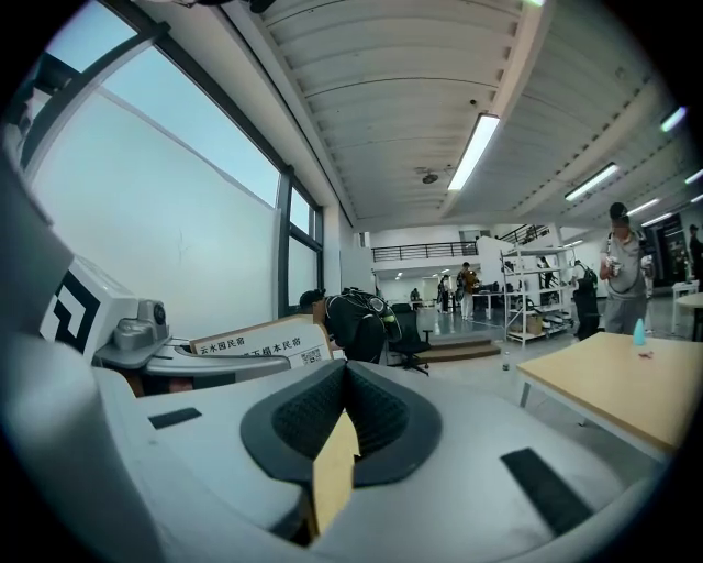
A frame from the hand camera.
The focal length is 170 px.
Prompt: The point at (286,144) nearer to the lens than the point at (408,287)? (Y/N)
Response: Y

Prompt: The point at (422,280) nearer to the lens than the point at (481,196)? (Y/N)
Response: N

Prompt: The point at (391,233) nearer to the lens than the point at (349,157)? (Y/N)
Response: N

